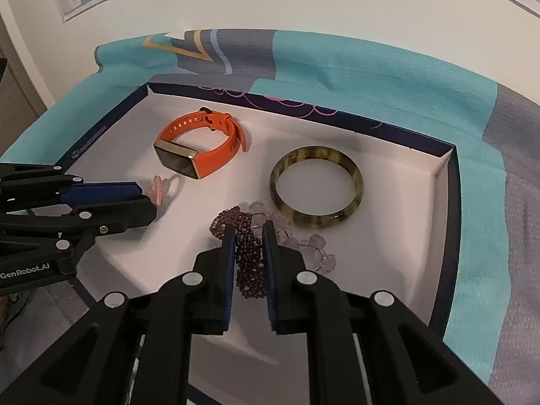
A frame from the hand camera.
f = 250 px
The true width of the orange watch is 7 centimeters.
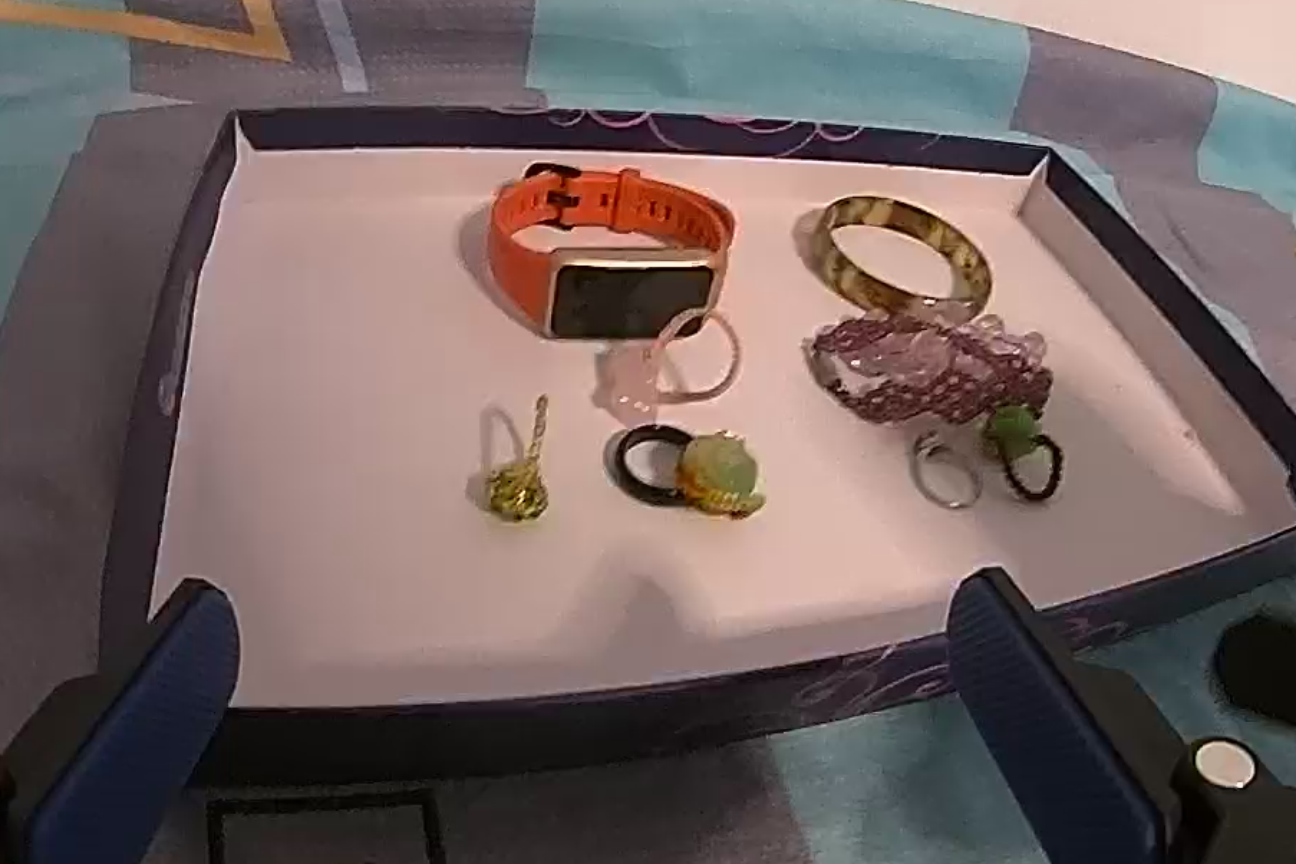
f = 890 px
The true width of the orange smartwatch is 6 centimeters.
